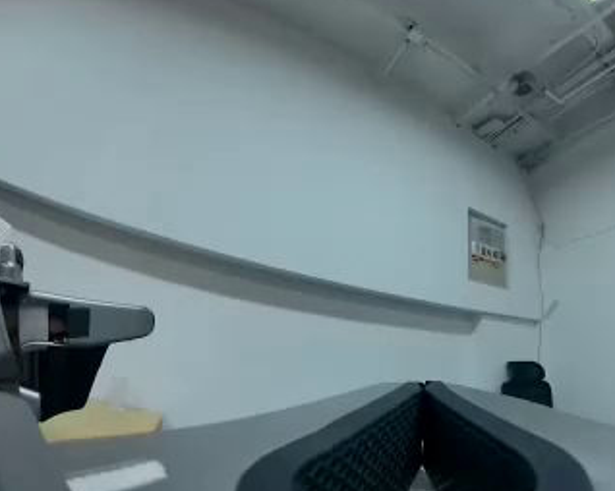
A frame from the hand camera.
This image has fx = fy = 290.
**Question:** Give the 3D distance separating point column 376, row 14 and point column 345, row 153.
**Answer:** 0.97 metres.

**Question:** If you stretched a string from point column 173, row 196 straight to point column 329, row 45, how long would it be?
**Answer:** 1.44 metres.

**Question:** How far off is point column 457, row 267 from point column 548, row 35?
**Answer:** 1.80 metres.

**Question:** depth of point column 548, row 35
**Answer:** 1.26 metres.

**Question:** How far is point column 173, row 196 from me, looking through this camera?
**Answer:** 1.33 metres.

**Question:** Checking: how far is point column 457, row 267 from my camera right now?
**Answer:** 1.63 metres.

